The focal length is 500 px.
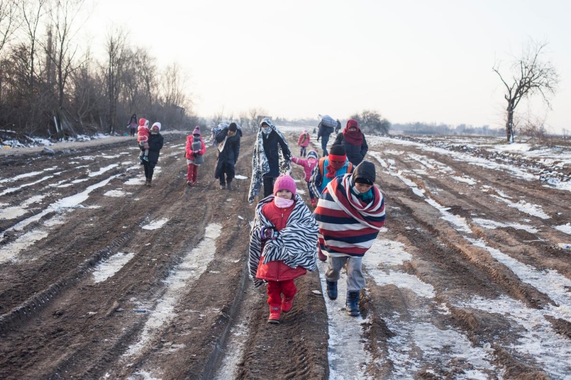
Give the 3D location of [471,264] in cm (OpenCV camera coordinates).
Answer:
(268, 107, 715)

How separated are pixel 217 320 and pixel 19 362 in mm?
1781

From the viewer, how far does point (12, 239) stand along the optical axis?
7.50 m

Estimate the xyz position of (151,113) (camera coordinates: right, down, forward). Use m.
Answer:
(-14.76, -8.40, 54.62)

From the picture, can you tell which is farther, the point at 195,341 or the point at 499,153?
the point at 499,153

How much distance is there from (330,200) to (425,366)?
6.46 feet

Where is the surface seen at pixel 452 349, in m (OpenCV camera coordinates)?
(1.51, 1.44, 4.50)

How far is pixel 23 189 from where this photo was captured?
1134 centimetres

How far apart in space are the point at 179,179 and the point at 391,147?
759 inches

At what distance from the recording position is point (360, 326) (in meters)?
5.04

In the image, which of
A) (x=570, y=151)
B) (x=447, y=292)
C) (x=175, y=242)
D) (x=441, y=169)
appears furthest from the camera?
(x=570, y=151)

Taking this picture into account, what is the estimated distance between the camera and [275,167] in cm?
1049

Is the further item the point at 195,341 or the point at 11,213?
the point at 11,213

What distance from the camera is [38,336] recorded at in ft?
14.7

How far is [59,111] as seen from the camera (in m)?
29.7

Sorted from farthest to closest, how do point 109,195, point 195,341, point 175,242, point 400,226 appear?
point 109,195, point 400,226, point 175,242, point 195,341

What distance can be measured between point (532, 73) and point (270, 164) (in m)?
31.9

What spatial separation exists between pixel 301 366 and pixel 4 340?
8.52 ft

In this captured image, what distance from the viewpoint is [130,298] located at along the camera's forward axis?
18.0 feet

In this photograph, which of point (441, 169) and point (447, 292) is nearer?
point (447, 292)

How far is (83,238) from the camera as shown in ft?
25.5

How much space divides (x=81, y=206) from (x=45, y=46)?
79.6ft

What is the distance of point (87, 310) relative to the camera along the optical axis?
5.14 meters
